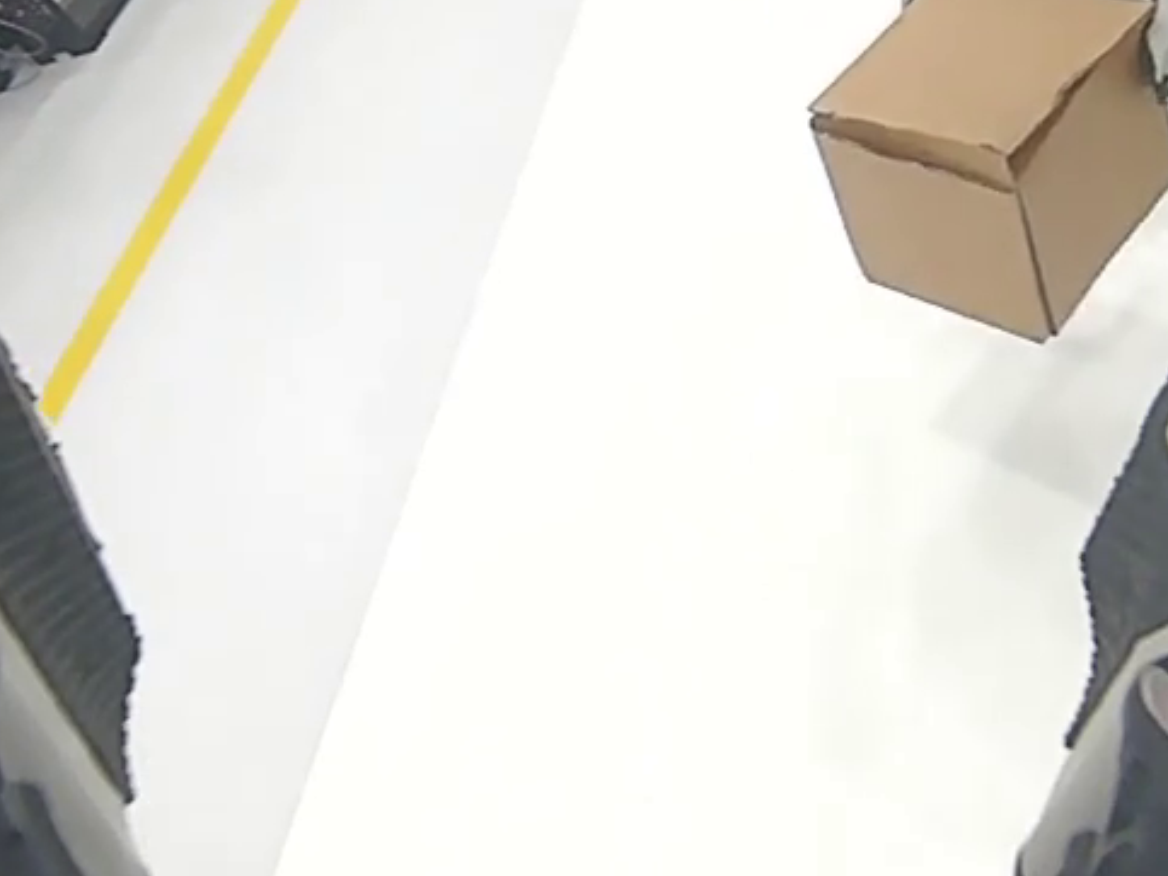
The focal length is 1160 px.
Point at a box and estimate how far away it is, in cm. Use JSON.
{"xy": [995, 143], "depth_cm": 34.0}
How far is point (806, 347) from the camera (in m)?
0.561
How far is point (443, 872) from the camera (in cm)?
48.3
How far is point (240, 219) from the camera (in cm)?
216.3
